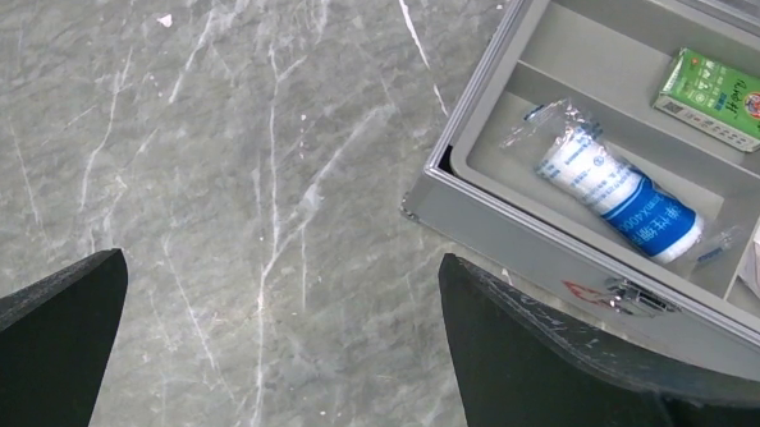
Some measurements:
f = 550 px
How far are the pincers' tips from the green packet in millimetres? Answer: approx. 287 mm
